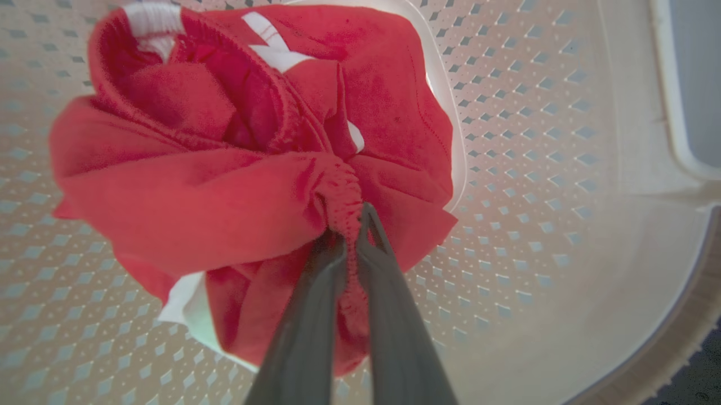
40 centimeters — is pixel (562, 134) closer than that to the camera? yes
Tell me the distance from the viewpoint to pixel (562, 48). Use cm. Around 13.7 centimeters.
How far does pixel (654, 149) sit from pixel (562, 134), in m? Somewhere around 0.045 meters.
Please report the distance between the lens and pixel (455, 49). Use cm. Maybe 20.3 centimeters.
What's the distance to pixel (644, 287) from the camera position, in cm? About 11.6 centimeters.
